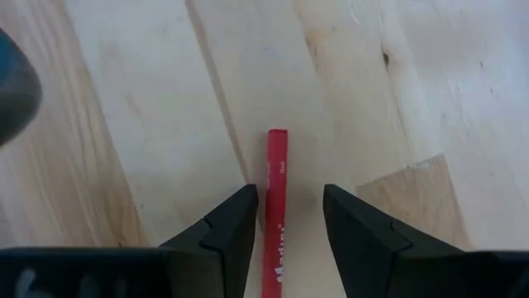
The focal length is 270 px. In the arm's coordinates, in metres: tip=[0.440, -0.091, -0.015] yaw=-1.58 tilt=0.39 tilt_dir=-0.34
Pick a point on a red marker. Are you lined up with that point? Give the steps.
Red marker: pixel (275, 194)
Where the gripper would land: (291, 198)
Gap right in the image ≈ -0.009 m
Gap up in the image ≈ 0.005 m
Image right, in the arm's axes = (cos(yaw), sin(yaw)) = (cos(-1.58), sin(-1.58)) = (-0.009, -1.000)
Image up, in the arm's axes = (-sin(yaw), cos(yaw)) = (1.000, -0.009)
Move = gap right × image right + gap up × image up = -0.009 × (-0.009, -1.000) + 0.005 × (1.000, -0.009) = (0.005, 0.009) m
New position = tip + move = (0.440, -0.091) + (0.005, 0.009) = (0.445, -0.082) m
Length of the move = √(0.005² + 0.009²) = 0.010 m
Lined up (within 0.02 m)? 0.010 < 0.02, so yes
